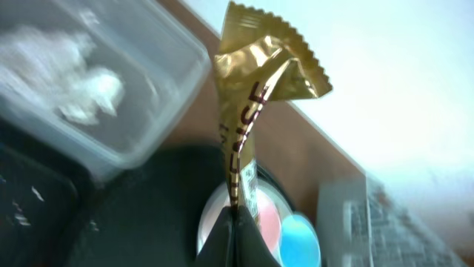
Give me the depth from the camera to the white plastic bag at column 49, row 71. around 23.8 centimetres
